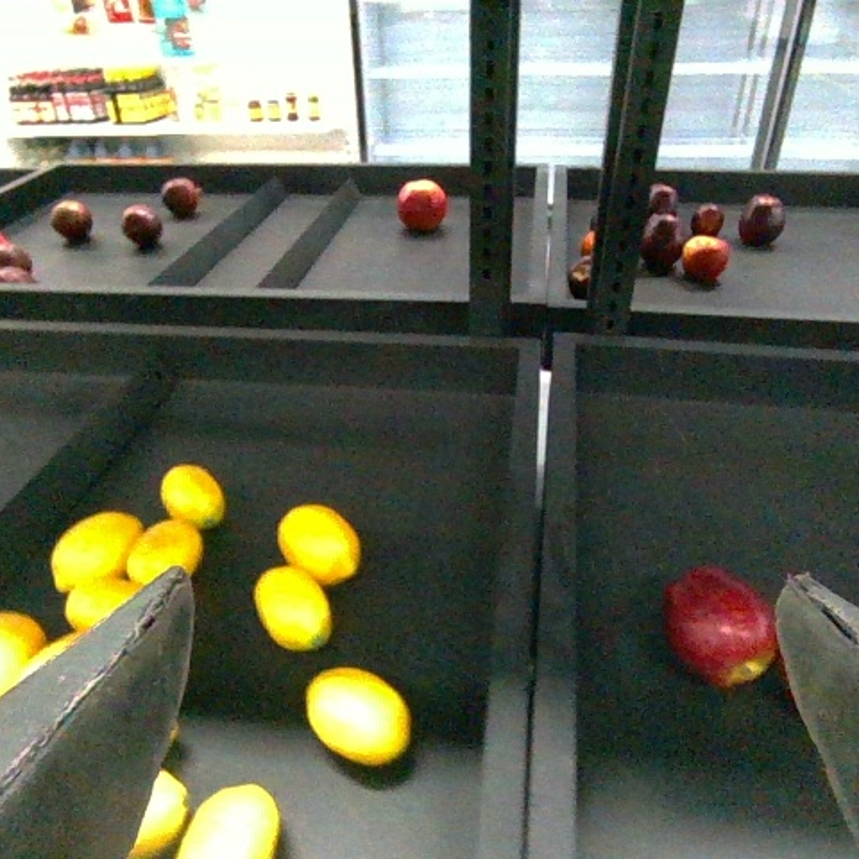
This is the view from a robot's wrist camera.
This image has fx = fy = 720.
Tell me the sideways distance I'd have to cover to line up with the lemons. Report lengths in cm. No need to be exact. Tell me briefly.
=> Close to 6 cm to the left.
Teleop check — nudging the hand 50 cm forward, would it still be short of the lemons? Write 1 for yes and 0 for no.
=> 0
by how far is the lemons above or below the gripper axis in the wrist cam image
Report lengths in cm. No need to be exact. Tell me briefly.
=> A correction of 35 cm down.
